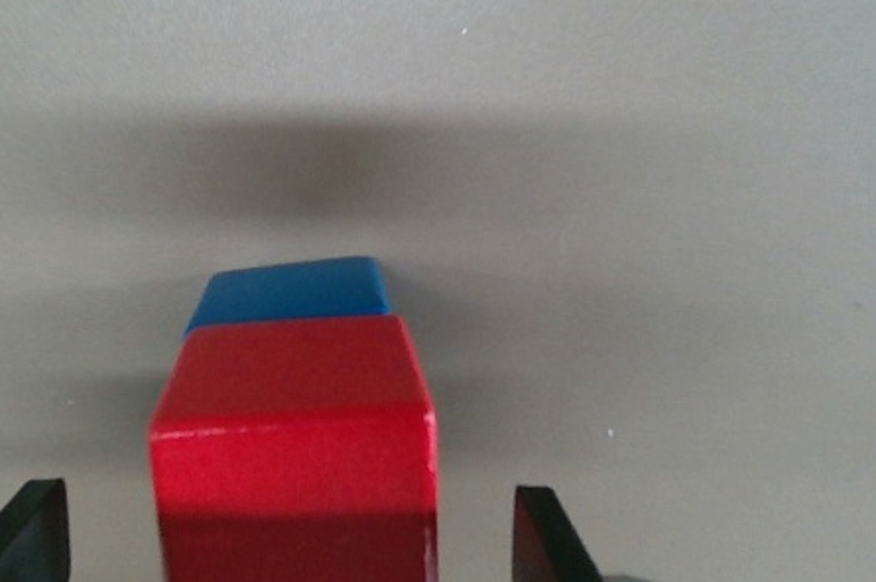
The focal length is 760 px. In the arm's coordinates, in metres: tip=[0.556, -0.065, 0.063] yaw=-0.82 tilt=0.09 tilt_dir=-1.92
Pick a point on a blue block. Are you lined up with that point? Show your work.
Blue block: pixel (290, 291)
Where the gripper would land: (297, 502)
Gap right in the picture ≈ -0.001 m
Gap up in the picture ≈ 0.035 m
Picture right, in the arm's axes = (cos(yaw), sin(yaw)) = (cos(-0.82), sin(-0.82)) = (0.682, -0.731)
Picture up, in the arm's axes = (-sin(yaw), cos(yaw)) = (0.731, 0.682)
Move = gap right × picture right + gap up × picture up = -0.001 × (0.682, -0.731) + 0.035 × (0.731, 0.682) = (0.025, 0.025) m
New position = tip + move = (0.556, -0.065) + (0.025, 0.025) = (0.581, -0.040) m
Distance to move = √(0.025² + 0.025²) = 0.035 m
Lined up (within 0.02 m)? 0.035 ≥ 0.02, so no
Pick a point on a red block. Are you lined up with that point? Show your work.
Red block: pixel (296, 488)
Where the gripper would land: (297, 502)
Gap right in the picture ≈ 0.001 m
Gap up in the picture ≈ 0.021 m
Picture right, in the arm's axes = (cos(yaw), sin(yaw)) = (cos(-0.82), sin(-0.82)) = (0.682, -0.731)
Picture up, in the arm's axes = (-sin(yaw), cos(yaw)) = (0.731, 0.682)
Move = gap right × picture right + gap up × picture up = 0.001 × (0.682, -0.731) + 0.021 × (0.731, 0.682) = (0.016, 0.014) m
New position = tip + move = (0.556, -0.065) + (0.016, 0.014) = (0.572, -0.051) m
Distance to move = √(0.016² + 0.014²) = 0.021 m
Lined up (within 0.02 m)? 0.021 ≥ 0.02, so no
